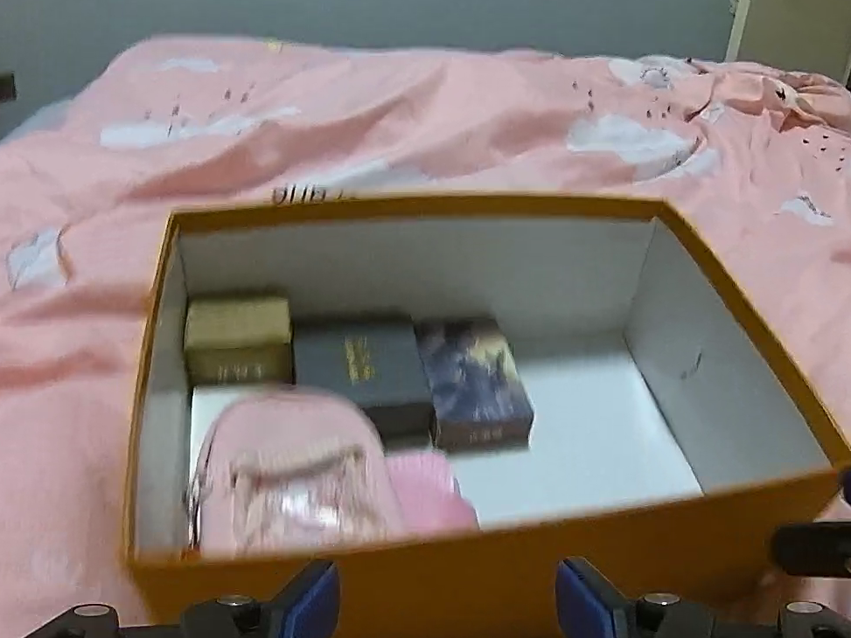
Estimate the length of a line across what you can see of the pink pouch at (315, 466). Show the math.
Physical size ≈ 8.2 cm
Edge pixels: (194, 481), (384, 459)
Size in the image = √((384 - 194)² + (481 - 459)²) = 191 px
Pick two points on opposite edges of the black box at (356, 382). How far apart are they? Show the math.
Physical size ≈ 6.8 cm
Edge pixels: (301, 386), (425, 379)
Size in the image = √((425 - 301)² + (386 - 379)²) = 124 px
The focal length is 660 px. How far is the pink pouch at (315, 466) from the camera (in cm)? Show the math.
Depth = focal length × physical size / size in the image = 660 × 8.2 / 191 = 28.3 cm
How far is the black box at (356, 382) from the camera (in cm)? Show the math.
Depth = focal length × physical size / size in the image = 660 × 6.8 / 124 = 36.2 cm
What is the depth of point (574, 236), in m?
0.382
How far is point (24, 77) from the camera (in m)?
1.474
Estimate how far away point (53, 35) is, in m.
1.420
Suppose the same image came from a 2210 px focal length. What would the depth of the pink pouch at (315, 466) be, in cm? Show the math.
Depth = focal length × physical size / size in the image = 2210 × 8.2 / 191 = 94.9 cm
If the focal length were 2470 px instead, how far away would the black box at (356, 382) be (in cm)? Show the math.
Depth = focal length × physical size / size in the image = 2470 × 6.8 / 124 = 135.5 cm
